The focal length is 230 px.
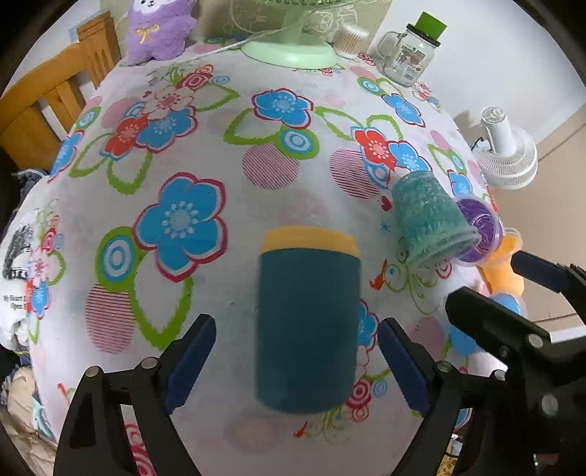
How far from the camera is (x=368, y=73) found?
0.307 metres

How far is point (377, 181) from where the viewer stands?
22.1 cm

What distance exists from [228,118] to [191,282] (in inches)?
7.02

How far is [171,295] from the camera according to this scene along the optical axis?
0.151 m

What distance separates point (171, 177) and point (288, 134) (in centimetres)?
12.5

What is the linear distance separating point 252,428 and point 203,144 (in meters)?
0.258

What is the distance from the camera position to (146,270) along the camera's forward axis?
0.150 meters

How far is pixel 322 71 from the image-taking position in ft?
0.896

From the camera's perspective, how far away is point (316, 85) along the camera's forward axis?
25.5cm

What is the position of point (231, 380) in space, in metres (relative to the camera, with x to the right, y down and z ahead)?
(-0.047, 0.093, 0.143)

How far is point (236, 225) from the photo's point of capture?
6.92 inches

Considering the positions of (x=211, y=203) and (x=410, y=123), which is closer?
(x=211, y=203)

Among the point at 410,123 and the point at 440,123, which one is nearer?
the point at 410,123

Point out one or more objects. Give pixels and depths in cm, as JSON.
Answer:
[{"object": "dark teal cup", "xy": [307, 322], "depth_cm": 11.1}]

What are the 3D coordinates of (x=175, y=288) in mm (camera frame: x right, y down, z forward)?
(-91, 25, 153)

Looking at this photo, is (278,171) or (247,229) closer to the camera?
(247,229)

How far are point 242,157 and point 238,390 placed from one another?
0.201m

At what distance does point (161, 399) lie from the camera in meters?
0.054
